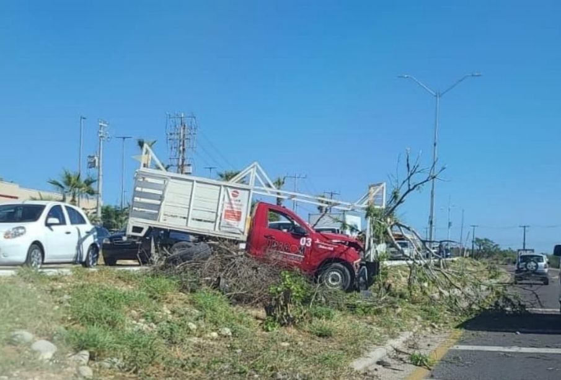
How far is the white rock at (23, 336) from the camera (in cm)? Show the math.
Edges: (11, 335), (34, 338)
Physical size ≈ 24.5 cm
Apparent size = √((34 − 11)² + (338 − 335)²) = 23 px
Focal length ≈ 650 px
Depth = focal length × physical size / apparent size = 650 × 24.5 / 23 = 692.4 cm
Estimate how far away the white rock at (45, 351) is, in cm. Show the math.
Edges: (30, 348), (57, 348)
Physical size ≈ 27.5 cm
Apparent size = 57 − 30 = 27 px
Depth = focal length × physical size / apparent size = 650 × 27.5 / 27 = 662.0 cm
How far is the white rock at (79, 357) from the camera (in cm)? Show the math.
Edges: (70, 358), (89, 358)
Physical size ≈ 20.3 cm
Apparent size = 89 − 70 = 19 px
Depth = focal length × physical size / apparent size = 650 × 20.3 / 19 = 694.5 cm
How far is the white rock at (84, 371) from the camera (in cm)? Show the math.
Edges: (77, 372), (93, 372)
Physical size ≈ 15.8 cm
Apparent size = 93 − 77 = 16 px
Depth = focal length × physical size / apparent size = 650 × 15.8 / 16 = 641.9 cm
